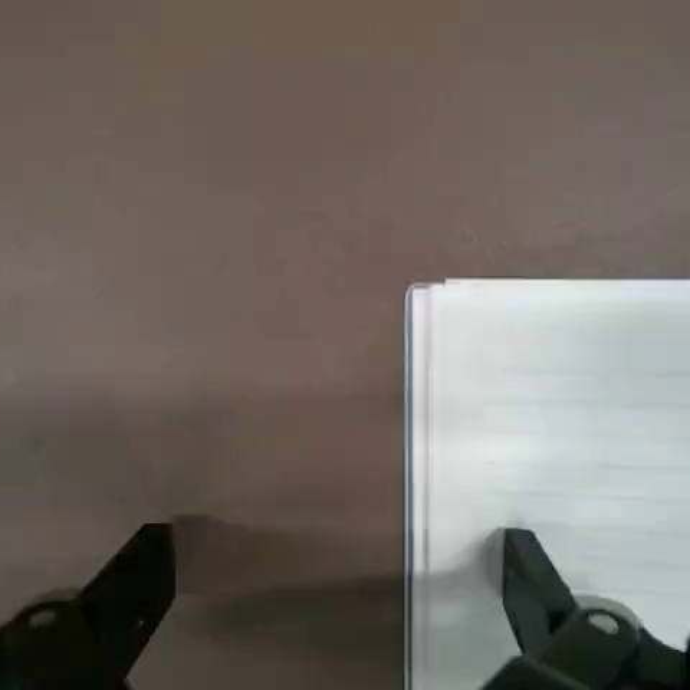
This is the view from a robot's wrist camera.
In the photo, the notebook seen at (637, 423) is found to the right of the gripper.
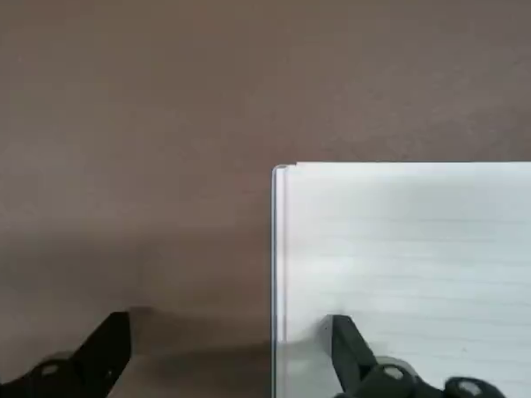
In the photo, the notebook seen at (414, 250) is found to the right of the gripper.
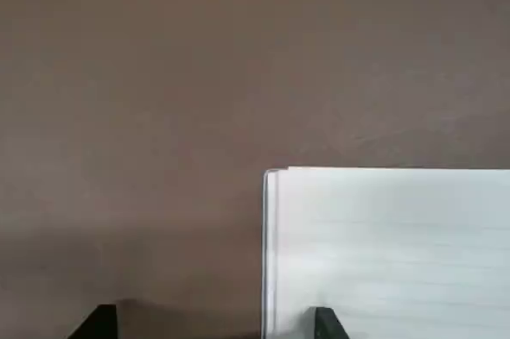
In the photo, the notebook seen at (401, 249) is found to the right of the gripper.
